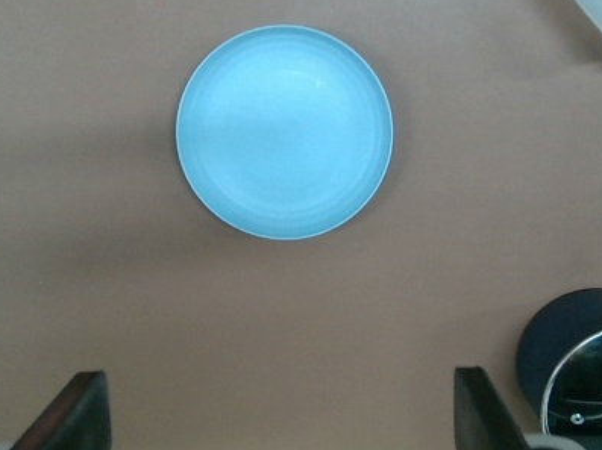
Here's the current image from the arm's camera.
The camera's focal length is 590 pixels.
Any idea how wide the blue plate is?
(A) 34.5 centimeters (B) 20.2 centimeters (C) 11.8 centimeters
(B) 20.2 centimeters

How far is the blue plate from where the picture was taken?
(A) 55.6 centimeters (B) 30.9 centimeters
(A) 55.6 centimeters

